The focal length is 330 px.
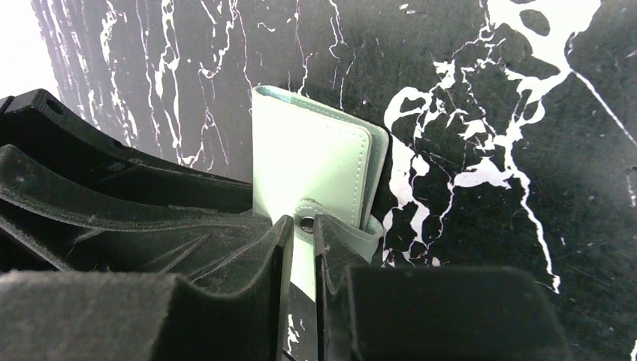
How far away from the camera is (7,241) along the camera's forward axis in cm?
12.5

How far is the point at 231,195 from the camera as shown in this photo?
19.5 centimetres

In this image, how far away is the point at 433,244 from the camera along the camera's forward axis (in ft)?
0.457

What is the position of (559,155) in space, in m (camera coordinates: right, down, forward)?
(0.074, -0.009, 0.100)

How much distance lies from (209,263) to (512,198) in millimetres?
142

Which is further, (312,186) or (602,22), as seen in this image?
(312,186)

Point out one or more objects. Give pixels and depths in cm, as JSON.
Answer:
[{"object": "card holder", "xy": [305, 162], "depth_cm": 15.6}]

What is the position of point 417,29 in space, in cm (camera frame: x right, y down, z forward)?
(3.5, -5.5, 11.7)

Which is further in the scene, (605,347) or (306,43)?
(306,43)

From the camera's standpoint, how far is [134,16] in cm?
25.4

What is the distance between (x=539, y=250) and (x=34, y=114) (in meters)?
0.206

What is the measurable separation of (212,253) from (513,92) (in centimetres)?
15.0

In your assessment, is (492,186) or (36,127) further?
(36,127)

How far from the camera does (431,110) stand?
0.122m

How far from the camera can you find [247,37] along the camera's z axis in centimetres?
17.6

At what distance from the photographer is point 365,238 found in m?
0.150

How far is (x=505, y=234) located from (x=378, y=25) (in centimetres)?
9.2

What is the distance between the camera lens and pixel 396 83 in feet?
0.420
